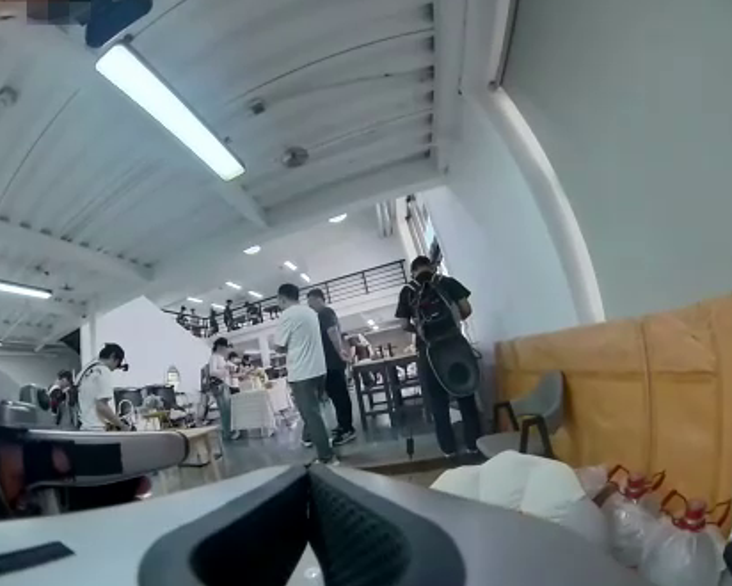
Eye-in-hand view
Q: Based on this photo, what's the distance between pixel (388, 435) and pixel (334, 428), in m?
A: 0.57 m
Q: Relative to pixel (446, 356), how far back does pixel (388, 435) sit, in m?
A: 0.49 m
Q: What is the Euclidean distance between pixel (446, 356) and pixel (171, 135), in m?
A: 2.41 m
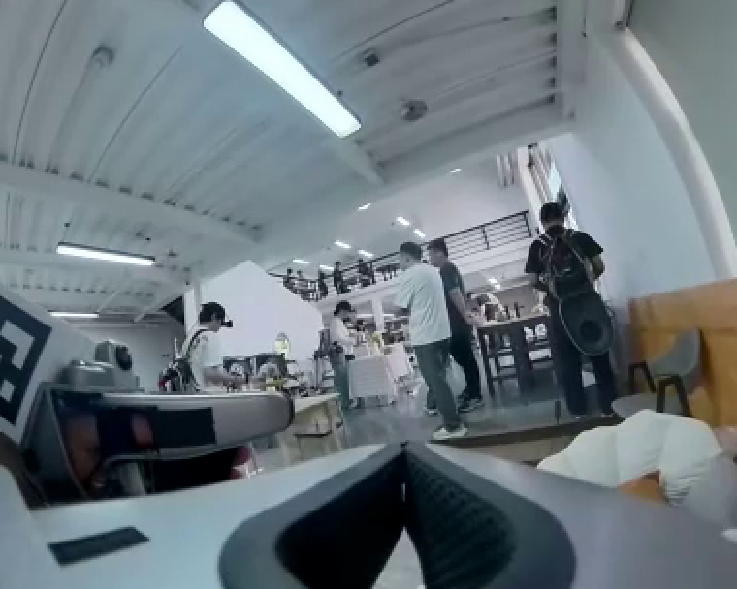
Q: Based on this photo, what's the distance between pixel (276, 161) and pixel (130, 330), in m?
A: 4.28 m
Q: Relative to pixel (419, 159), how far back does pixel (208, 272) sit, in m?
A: 1.57 m
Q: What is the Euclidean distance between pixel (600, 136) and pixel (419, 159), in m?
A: 1.63 m
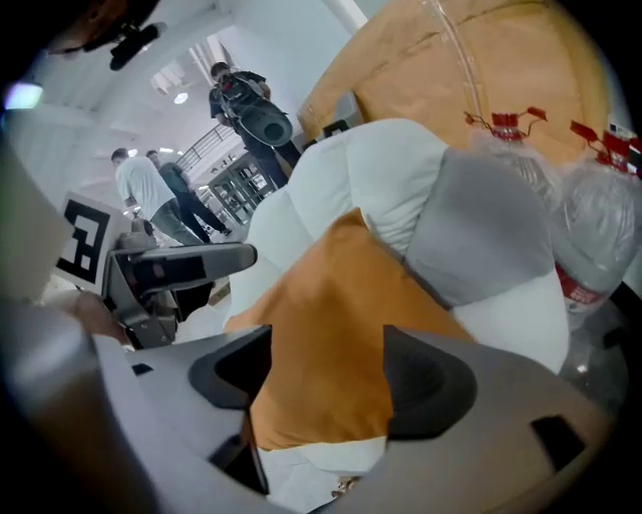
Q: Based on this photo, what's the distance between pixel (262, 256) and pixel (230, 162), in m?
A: 2.29 m
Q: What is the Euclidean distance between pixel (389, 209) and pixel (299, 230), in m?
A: 0.29 m
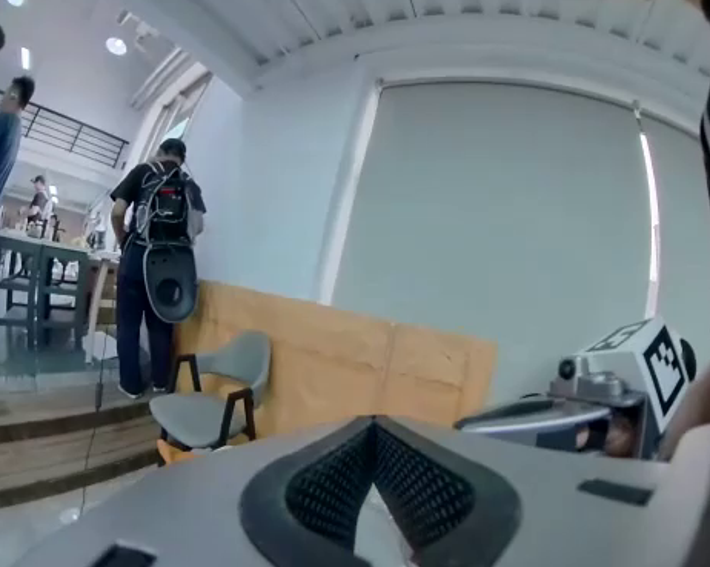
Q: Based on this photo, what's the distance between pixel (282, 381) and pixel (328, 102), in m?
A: 1.71 m
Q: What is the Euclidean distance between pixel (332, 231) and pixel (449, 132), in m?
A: 0.89 m
